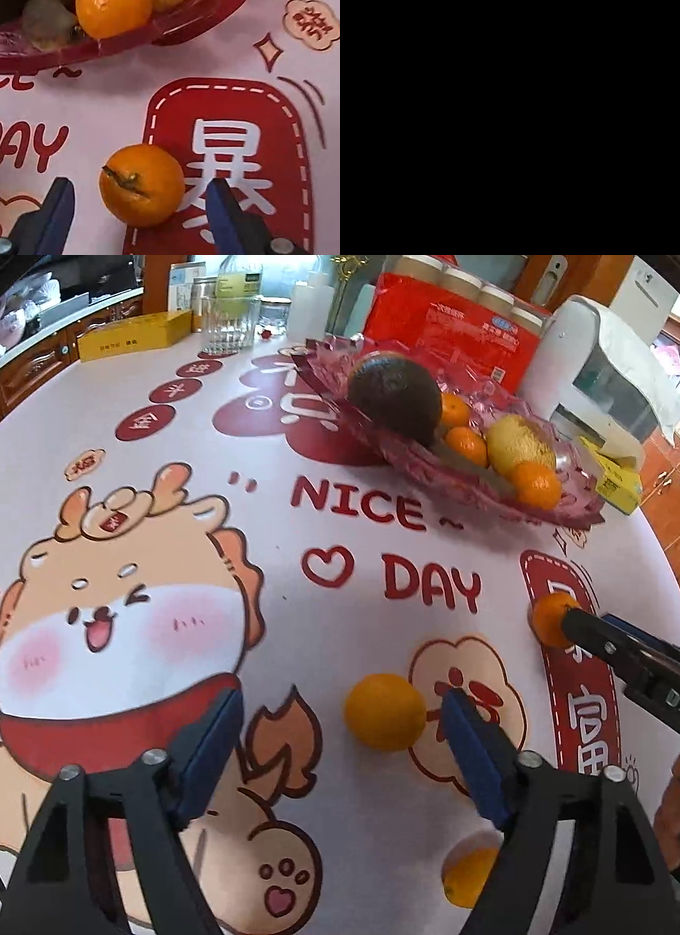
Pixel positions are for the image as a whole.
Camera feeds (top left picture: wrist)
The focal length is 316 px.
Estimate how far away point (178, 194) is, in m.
0.135
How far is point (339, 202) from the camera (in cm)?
13.7
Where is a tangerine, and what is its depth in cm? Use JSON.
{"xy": [141, 185], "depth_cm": 12.9}
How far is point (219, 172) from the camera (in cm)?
15.9
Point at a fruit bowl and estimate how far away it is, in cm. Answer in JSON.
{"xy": [190, 16], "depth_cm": 12.9}
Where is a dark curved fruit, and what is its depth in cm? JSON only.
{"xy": [51, 10], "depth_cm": 18.2}
